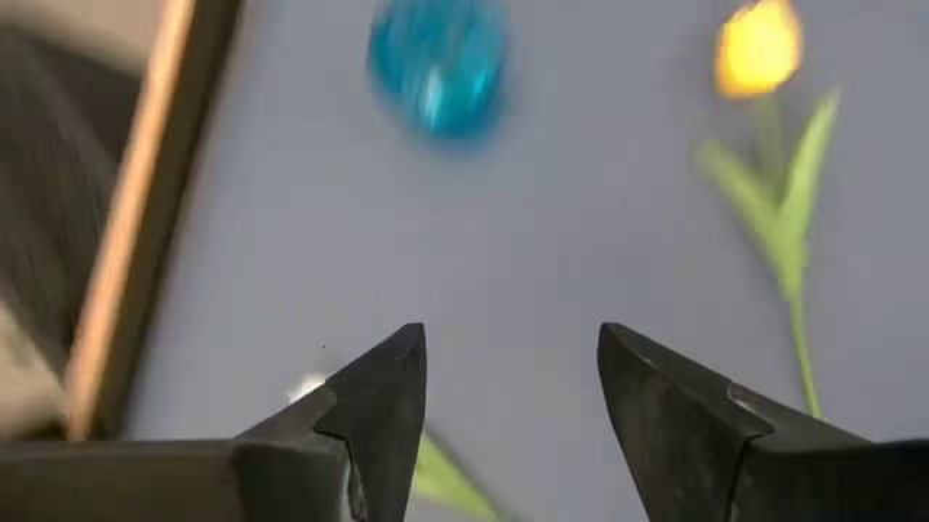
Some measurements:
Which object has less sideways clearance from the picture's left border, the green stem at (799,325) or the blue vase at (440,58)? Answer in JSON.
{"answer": "the blue vase"}

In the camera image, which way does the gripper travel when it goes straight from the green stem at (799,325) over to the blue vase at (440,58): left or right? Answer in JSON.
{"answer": "left"}

